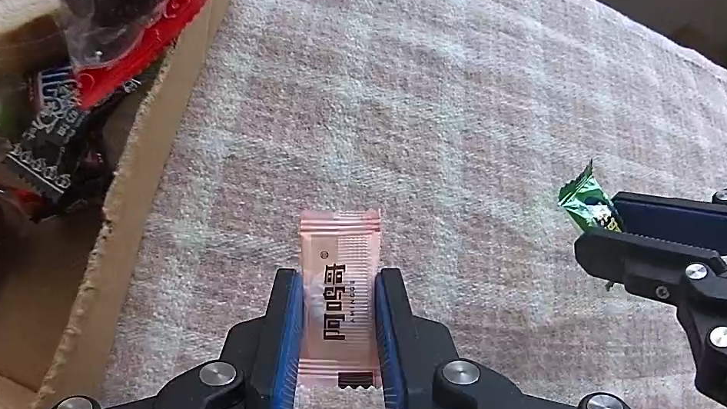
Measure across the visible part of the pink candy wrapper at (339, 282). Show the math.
Actual size ≈ 4.5 cm
Endpoints: (339, 386), (340, 212)
Apparent size = √((340 - 339)² + (386 - 212)²) = 174 px
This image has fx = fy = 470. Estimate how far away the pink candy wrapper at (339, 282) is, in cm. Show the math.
Distance = focal length × actual size / apparent size = 470 × 4.5 / 174 = 12.2 cm
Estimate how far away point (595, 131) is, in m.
0.227
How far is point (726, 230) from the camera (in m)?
0.120
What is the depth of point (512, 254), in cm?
18.9
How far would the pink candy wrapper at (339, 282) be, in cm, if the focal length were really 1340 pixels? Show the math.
Distance = focal length × actual size / apparent size = 1340 × 4.5 / 174 = 34.7 cm
